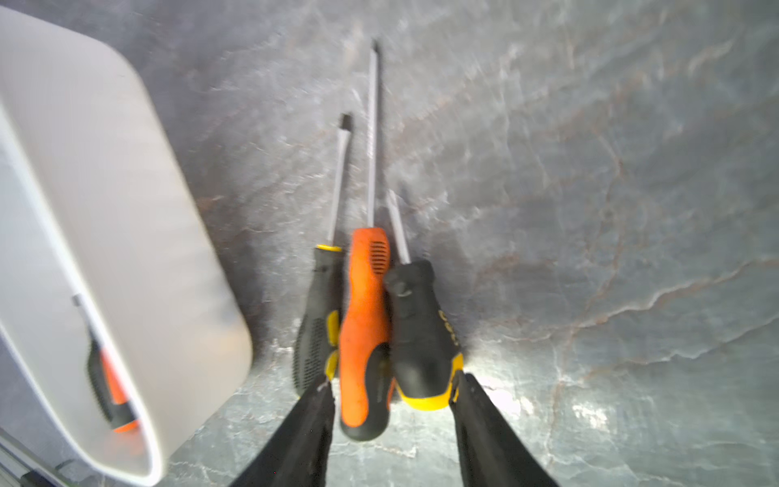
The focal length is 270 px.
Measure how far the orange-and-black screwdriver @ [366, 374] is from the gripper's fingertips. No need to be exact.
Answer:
roughly 4 cm
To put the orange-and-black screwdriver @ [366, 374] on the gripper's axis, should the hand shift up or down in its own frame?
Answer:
down
